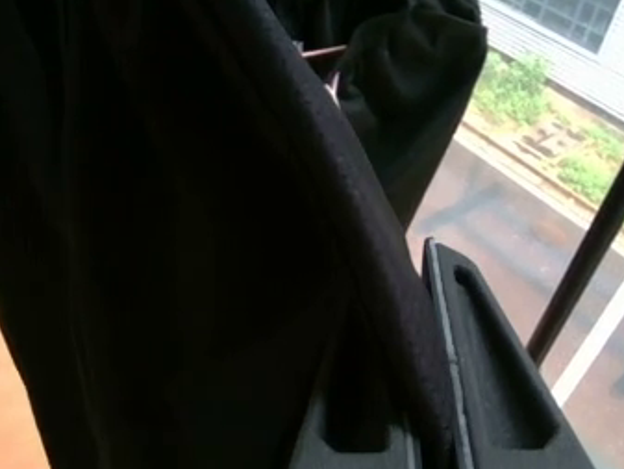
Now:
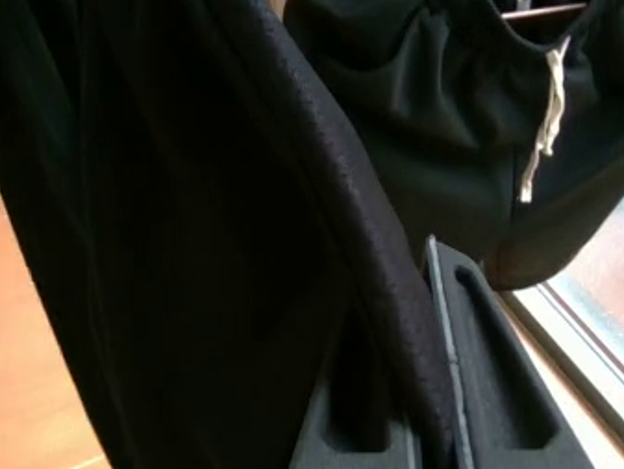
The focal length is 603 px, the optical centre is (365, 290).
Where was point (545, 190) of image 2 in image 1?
hidden
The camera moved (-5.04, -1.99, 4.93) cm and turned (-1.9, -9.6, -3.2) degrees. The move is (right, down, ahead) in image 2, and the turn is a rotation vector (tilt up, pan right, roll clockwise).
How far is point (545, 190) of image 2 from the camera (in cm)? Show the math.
Match in image 1: hidden, so can't triangulate
Estimated depth: about 47.4 cm
